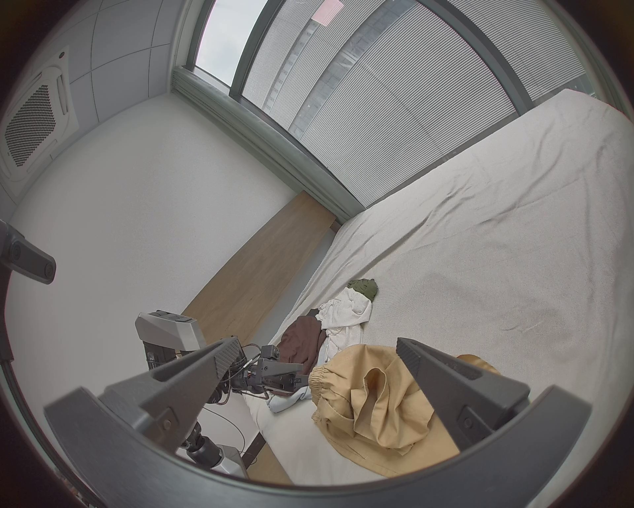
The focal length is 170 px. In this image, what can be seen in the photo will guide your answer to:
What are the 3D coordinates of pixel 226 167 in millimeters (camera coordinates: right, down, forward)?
(-733, -712, 1215)

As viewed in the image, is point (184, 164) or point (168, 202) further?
point (184, 164)

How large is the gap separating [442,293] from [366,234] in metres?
0.645

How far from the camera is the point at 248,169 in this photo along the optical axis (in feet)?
4.351

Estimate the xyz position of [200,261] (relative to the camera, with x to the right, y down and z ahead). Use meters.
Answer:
(-0.706, 0.039, 0.926)

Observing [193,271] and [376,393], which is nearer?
[376,393]

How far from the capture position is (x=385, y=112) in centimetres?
85.8

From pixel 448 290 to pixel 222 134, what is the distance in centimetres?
195.4

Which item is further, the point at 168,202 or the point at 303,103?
the point at 303,103

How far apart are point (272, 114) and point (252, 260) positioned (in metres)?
1.263

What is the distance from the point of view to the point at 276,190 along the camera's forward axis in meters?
1.410

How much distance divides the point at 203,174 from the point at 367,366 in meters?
1.503

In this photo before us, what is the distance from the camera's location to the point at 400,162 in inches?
40.55

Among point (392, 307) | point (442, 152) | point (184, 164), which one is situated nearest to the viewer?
point (392, 307)

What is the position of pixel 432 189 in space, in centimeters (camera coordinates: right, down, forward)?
(55.8, -31.1, 68.6)

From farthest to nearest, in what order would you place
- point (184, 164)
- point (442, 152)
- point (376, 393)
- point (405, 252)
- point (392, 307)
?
point (184, 164) → point (442, 152) → point (405, 252) → point (392, 307) → point (376, 393)

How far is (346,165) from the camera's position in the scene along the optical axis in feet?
4.120

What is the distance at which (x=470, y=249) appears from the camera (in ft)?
1.117

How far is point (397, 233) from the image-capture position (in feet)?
2.262

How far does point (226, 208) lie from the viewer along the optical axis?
3.671 feet

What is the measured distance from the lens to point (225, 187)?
1160mm

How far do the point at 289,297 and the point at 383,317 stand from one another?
2.478 feet

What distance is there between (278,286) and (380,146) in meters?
1.184
